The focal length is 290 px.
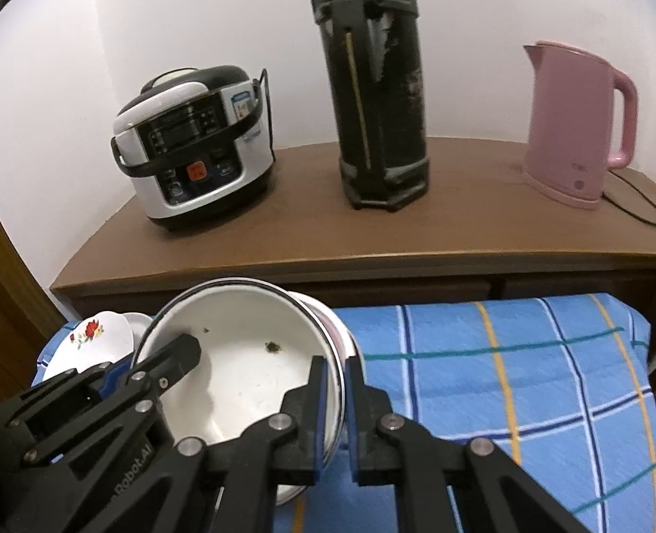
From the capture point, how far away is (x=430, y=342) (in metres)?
0.231

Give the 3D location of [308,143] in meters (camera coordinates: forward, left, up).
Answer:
(0.582, 0.041, 0.265)

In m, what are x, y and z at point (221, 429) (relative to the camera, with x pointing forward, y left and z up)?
(0.131, 0.058, -0.087)

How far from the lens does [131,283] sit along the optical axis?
0.316 meters

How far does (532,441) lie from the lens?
0.145 metres

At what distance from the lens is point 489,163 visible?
41.3 cm

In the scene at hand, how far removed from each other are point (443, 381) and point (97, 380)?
231mm

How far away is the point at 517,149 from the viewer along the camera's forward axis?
46.7 cm

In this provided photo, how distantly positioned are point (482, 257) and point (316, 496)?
246 mm

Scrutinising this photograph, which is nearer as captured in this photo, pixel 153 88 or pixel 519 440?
pixel 519 440

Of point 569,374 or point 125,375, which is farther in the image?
point 569,374

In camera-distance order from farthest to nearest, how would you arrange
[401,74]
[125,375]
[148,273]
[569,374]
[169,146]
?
[148,273]
[169,146]
[401,74]
[569,374]
[125,375]

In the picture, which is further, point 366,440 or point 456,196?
point 456,196

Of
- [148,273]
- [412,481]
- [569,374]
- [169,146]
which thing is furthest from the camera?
[148,273]

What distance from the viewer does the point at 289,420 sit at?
0.075 meters

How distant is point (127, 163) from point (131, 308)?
202 millimetres

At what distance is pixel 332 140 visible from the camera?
574 millimetres

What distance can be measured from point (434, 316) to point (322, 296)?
11.4 cm

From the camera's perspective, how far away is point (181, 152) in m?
0.283

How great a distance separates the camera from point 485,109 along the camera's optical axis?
1.578ft

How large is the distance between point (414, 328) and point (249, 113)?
0.309 meters

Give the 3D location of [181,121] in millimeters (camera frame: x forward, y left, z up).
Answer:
(268, 164, 166)

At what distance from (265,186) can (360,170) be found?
164 millimetres
